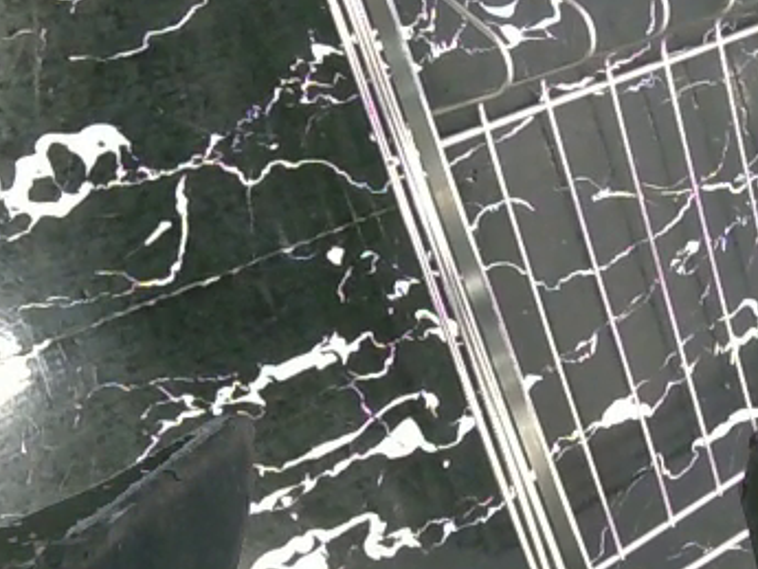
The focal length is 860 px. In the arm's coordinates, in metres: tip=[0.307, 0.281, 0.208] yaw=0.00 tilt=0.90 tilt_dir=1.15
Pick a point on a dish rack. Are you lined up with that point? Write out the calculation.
Dish rack: pixel (699, 80)
Where the gripper would land if lowered vertically: (259, 348)
Error right in the image ≈ 0.204 m
Error up in the image ≈ 0.117 m
Image right, in the arm's axes = (cos(yaw), sin(yaw)) = (cos(0.00), sin(0.00)) = (1.000, 0.000)
Image up, in the arm's axes = (-sin(yaw), cos(yaw)) = (0.000, 1.000)
Move = error right × image right + error up × image up = 0.204 × (1.000, 0.000) + 0.117 × (0.000, 1.000) = (0.204, 0.117) m
New position = tip + move = (0.307, 0.281) + (0.204, 0.117) = (0.511, 0.398) m
Length of the move = √(0.204² + 0.117²) = 0.235 m
Lined up (within 0.02 m)? 0.235 ≥ 0.02, so no
